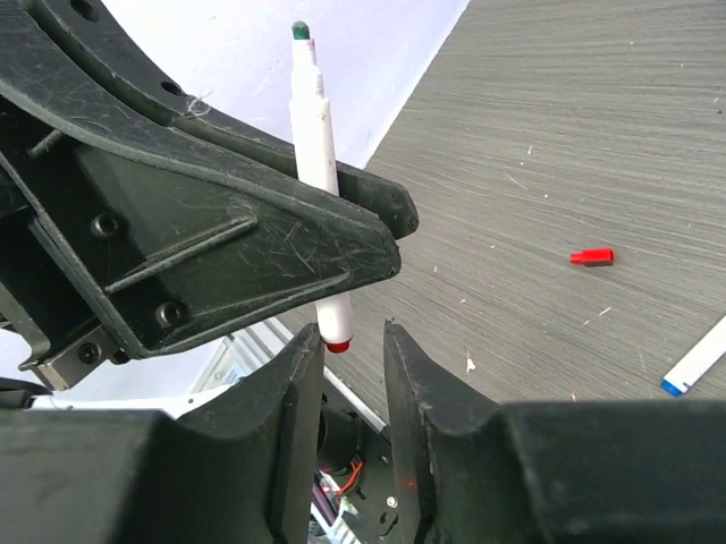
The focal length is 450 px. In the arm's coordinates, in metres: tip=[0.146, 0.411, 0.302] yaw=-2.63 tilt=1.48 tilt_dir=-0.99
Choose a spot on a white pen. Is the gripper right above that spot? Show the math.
White pen: pixel (315, 169)
Spot straight below the gripper: (350, 330)
Offset right in the image ≈ 0.032 m (measured parallel to the ground, though from here the point appears left of the landing spot)
Offset up in the image ≈ 0.011 m
Image right, in the arm's axes = (cos(yaw), sin(yaw)) = (cos(-2.63), sin(-2.63)) = (-0.872, -0.490)
Image up, in the arm's axes = (-sin(yaw), cos(yaw)) = (0.490, -0.872)
Move = offset right * image right + offset up * image up = 0.032 * (-0.872, -0.490) + 0.011 * (0.490, -0.872) = (-0.023, -0.025) m
Target = tip + move = (0.146, 0.411) + (-0.023, -0.025) = (0.123, 0.386) m
Length of the move = sqrt((-0.023)^2 + (-0.025)^2) = 0.034 m
Lined up (within 0.02 m)? 0.034 >= 0.02, so no
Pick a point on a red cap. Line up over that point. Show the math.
Red cap: pixel (598, 255)
Spot straight below the gripper: (350, 330)
Offset right in the image ≈ 0.057 m
Offset up in the image ≈ 0.159 m
Image right, in the arm's axes = (cos(yaw), sin(yaw)) = (cos(-2.63), sin(-2.63)) = (-0.872, -0.490)
Image up, in the arm's axes = (-sin(yaw), cos(yaw)) = (0.490, -0.872)
Move = offset right * image right + offset up * image up = 0.057 * (-0.872, -0.490) + 0.159 * (0.490, -0.872) = (0.028, -0.167) m
Target = tip + move = (0.146, 0.411) + (0.028, -0.167) = (0.174, 0.244) m
Length of the move = sqrt(0.028^2 + (-0.167)^2) = 0.169 m
Lined up before moving (within 0.02 m)? 0.169 >= 0.02, so no
